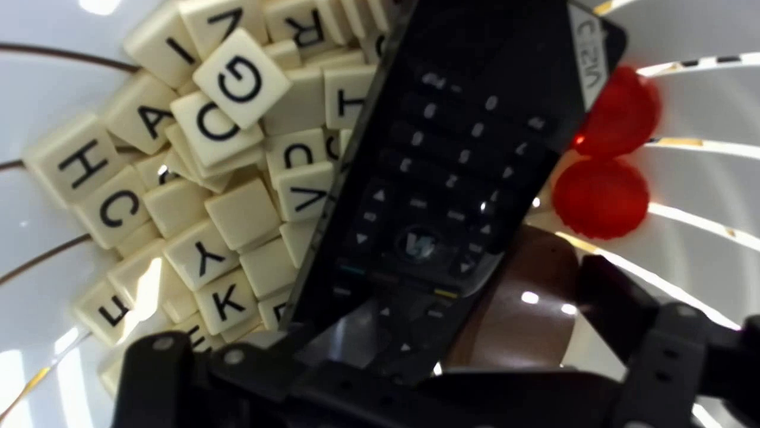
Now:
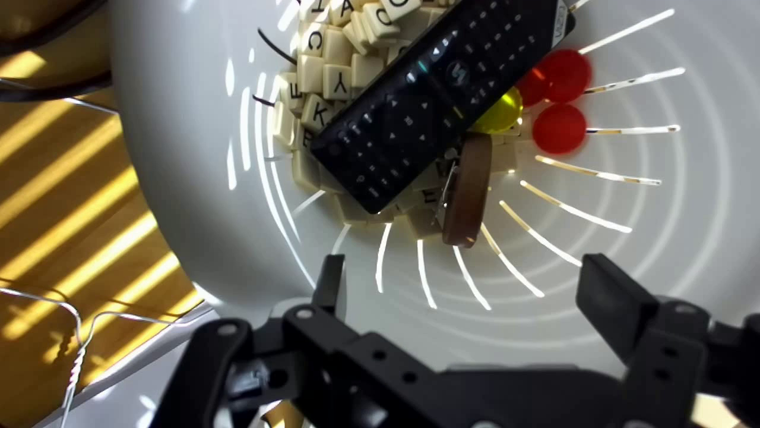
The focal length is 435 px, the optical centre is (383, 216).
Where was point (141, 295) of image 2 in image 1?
out of view
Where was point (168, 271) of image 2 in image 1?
out of view
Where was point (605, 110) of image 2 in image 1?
[690, 184]
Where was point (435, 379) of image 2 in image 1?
on the gripper
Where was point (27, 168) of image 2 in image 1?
out of view
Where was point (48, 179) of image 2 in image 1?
out of view
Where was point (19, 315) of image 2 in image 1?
out of view
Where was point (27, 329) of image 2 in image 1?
out of view
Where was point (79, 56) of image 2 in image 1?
out of view
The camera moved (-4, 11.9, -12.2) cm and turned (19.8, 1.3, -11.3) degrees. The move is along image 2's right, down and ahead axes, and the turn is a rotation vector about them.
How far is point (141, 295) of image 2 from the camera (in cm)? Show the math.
In image 1: out of view, so can't triangulate
Depth ≈ 28.2 cm
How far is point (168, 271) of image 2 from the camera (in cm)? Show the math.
In image 1: out of view, so can't triangulate
Depth ≈ 28.2 cm
